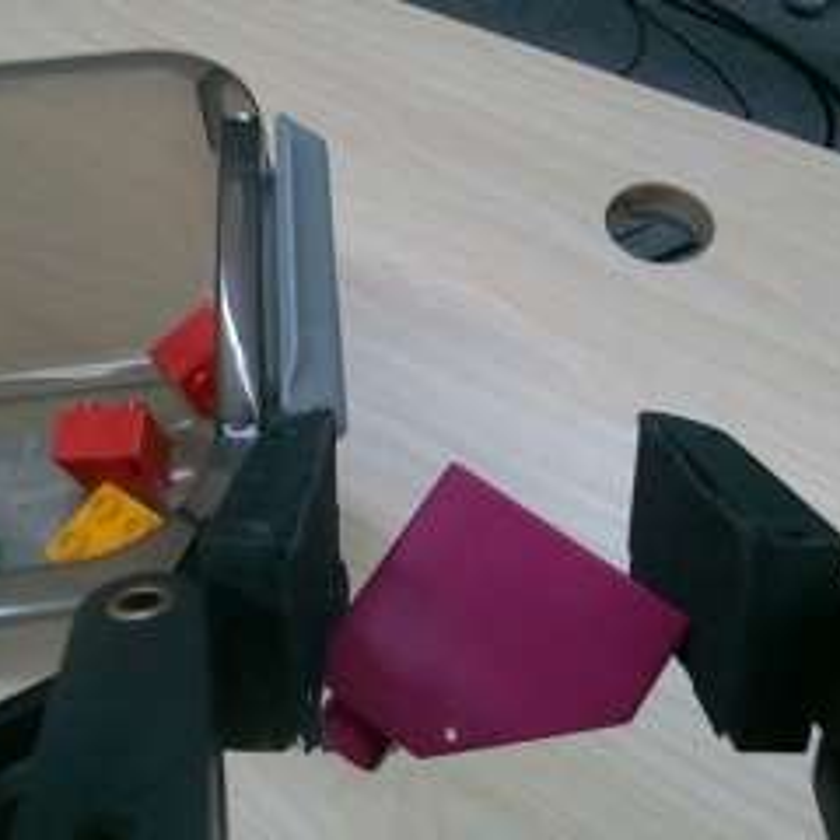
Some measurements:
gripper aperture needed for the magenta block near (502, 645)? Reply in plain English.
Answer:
2.9 centimetres wide.
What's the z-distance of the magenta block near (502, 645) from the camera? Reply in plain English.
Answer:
Its depth is about 8.6 centimetres.
